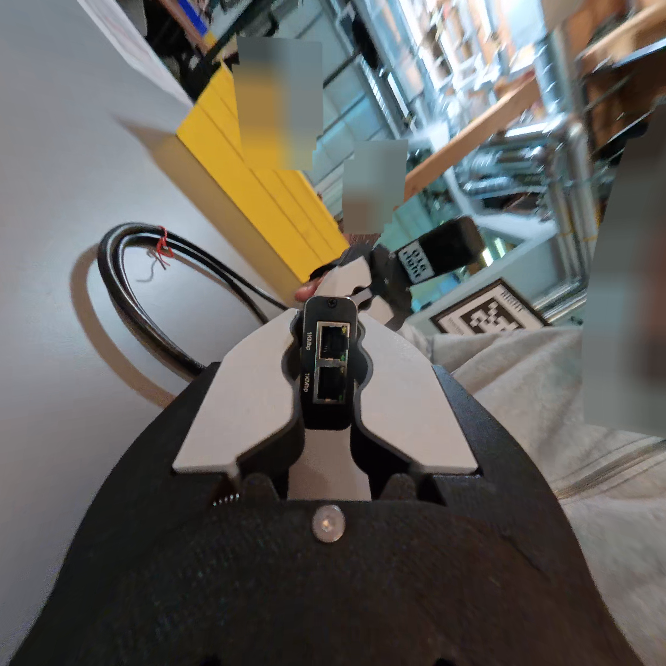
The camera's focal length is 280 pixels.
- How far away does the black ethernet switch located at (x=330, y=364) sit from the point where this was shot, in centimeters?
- 10.9 centimeters
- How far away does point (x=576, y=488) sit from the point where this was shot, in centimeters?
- 28.0 centimeters
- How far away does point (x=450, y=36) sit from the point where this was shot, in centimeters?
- 356.1 centimeters
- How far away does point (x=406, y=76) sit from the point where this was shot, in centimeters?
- 422.1 centimeters
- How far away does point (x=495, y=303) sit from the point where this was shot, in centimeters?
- 98.8 centimeters
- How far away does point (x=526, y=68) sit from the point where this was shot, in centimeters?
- 234.8 centimeters
